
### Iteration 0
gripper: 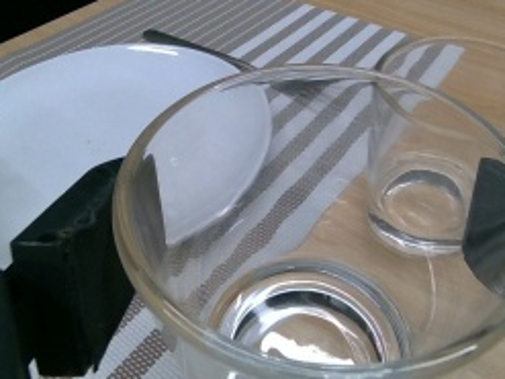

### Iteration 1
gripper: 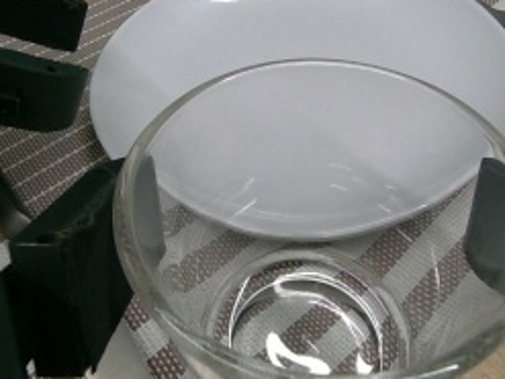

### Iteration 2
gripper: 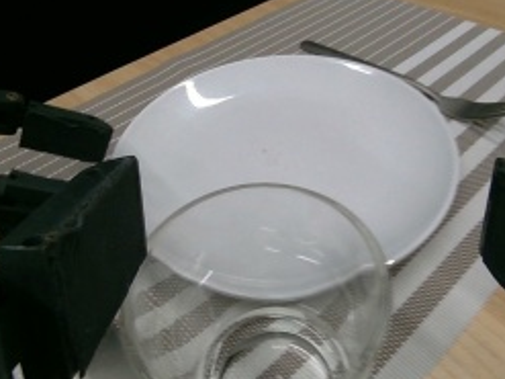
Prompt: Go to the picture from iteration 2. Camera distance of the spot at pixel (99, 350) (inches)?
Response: Its depth is about 8.1 inches.

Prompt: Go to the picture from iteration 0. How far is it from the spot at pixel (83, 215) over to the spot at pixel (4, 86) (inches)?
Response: I'd say 11.2 inches.

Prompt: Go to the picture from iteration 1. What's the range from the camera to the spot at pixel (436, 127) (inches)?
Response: About 3.8 inches.

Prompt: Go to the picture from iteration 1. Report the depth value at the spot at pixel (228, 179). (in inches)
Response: That's 4.7 inches.

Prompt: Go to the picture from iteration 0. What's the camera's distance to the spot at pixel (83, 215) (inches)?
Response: Estimated at 2.9 inches.

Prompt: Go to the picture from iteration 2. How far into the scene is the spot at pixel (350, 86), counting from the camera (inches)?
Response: I'd say 12.0 inches.

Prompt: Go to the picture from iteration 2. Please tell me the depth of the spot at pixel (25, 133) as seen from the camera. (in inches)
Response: 8.7 inches.

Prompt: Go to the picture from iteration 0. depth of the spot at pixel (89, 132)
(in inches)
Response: It's roughly 11.3 inches from the lens.

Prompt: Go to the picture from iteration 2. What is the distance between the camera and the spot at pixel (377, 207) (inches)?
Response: 9.3 inches or so.

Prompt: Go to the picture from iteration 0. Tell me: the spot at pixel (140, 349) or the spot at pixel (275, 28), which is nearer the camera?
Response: The spot at pixel (140, 349) is closer to the camera.

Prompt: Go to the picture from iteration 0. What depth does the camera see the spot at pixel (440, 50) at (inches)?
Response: I'd estimate 7.7 inches.

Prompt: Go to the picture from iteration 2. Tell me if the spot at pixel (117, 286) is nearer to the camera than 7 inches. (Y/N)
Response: Y

